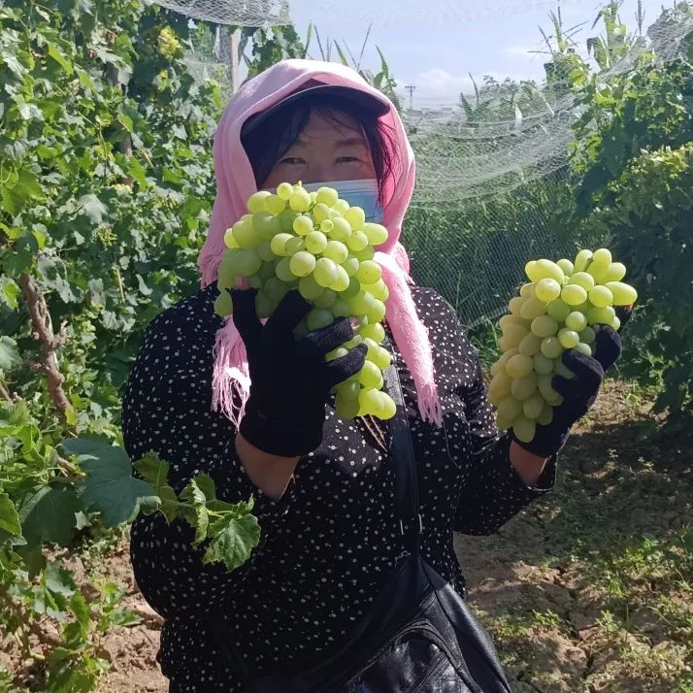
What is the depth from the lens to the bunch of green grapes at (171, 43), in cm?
586.7
